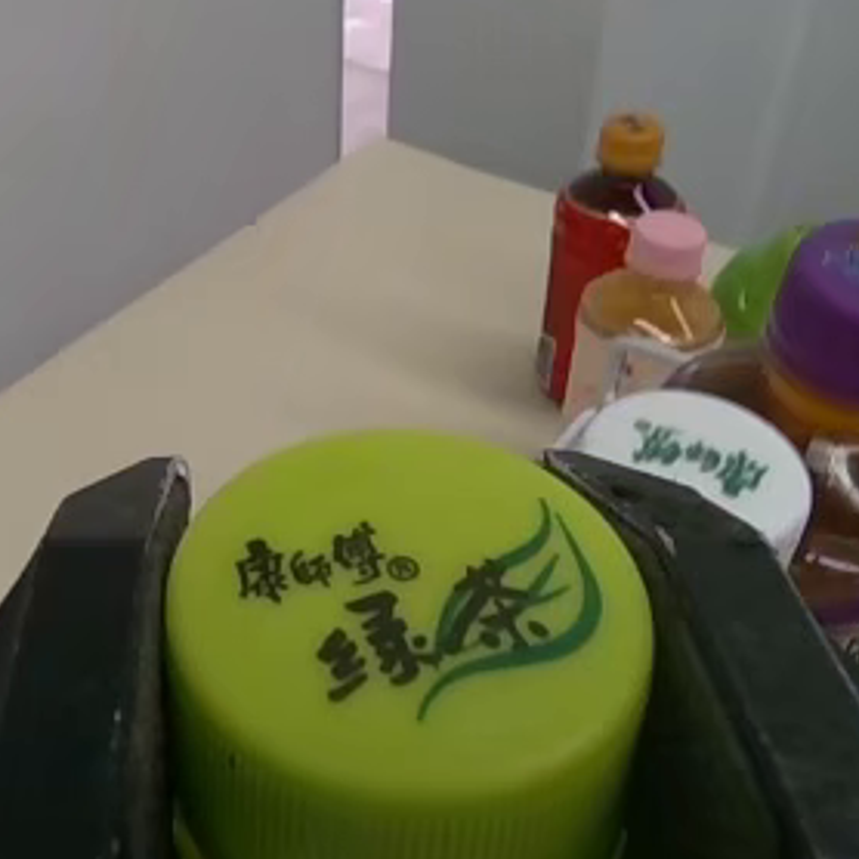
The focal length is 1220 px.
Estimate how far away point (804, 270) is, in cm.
19.3
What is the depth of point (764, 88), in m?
1.011
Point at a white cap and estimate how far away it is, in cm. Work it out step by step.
Location: (727, 458)
Edge pixels: (610, 404), (810, 509)
Span in pixels = √((810 − 610)² + (509 − 404)²) = 226 px
Actual span ≈ 2.8 cm
Distance = focal length × actual span / span in pixels = 1220 × 2.8 / 226 = 15.1 cm
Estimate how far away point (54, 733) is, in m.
0.062
